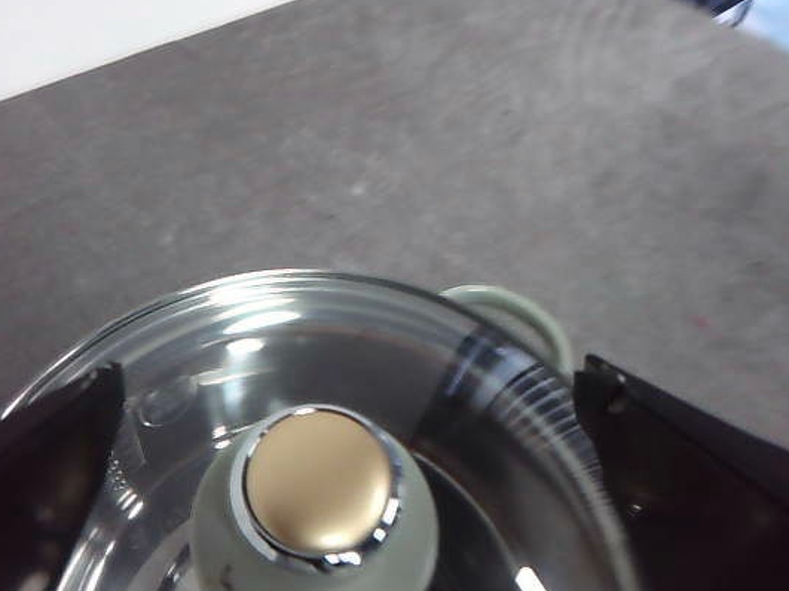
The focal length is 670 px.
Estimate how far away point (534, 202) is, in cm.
54.7
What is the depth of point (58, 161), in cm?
54.4
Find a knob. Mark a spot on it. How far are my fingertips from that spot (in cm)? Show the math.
Where the fingertips would meet: pixel (352, 380), depth ≈ 13.3 cm
Knob: pixel (320, 489), depth ≈ 17.8 cm
Ahead = object depth - fingertip depth = 17.8 - 13.3 = 4.5 cm
Right of the fingertips ≈ -0.8 cm
Down from the fingertips ≈ 3.8 cm
Total distance = √(ahead² + right² + down²) = √(4.5² + (-0.8)² + 3.8²) = 5.9 cm
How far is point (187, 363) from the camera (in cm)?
28.2
